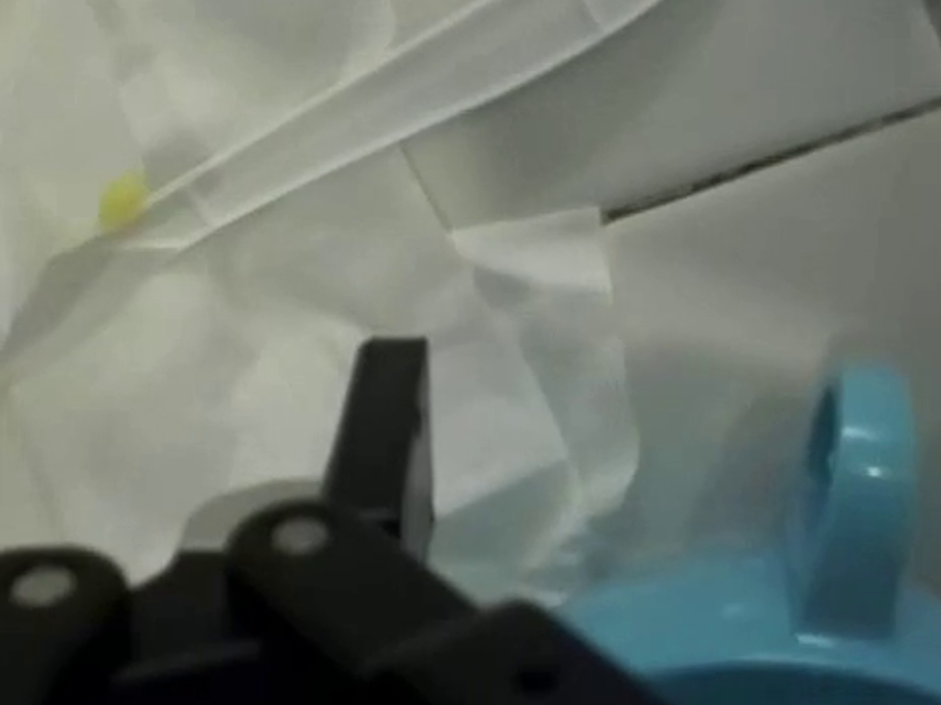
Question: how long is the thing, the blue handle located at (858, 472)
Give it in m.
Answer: Roughly 0.032 meters.

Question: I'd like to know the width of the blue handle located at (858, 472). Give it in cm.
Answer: Maybe 1.3 centimeters.

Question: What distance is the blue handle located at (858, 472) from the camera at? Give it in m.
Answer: Close to 0.171 meters.

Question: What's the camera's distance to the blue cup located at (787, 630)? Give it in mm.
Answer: It's 177 millimeters away.

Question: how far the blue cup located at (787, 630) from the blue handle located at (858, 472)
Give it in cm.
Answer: Around 2.2 centimeters.

